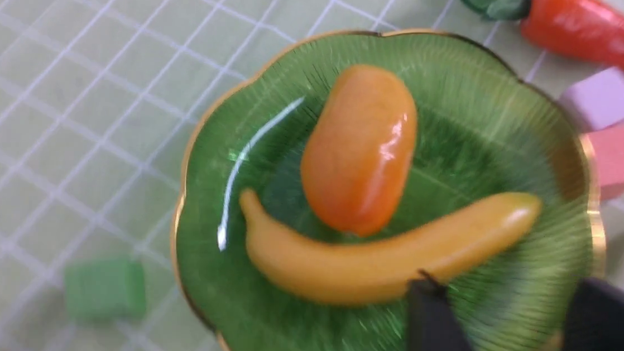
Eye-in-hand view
Locate a plate with one point.

(216, 121)

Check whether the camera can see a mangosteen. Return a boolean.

False

What's the distance from my viewpoint to point (221, 144)? Tell me briefly.

The depth is 0.318 metres.

Is point (550, 29) nearer to the point the photo was taken from than point (106, 104)? Return a boolean.

True

between point (27, 202) and the mango which is further from camera
Tell me briefly.

Looks like point (27, 202).

Give a pixel on the banana, and its distance along the optical axis in meters.

(384, 261), 0.271 metres

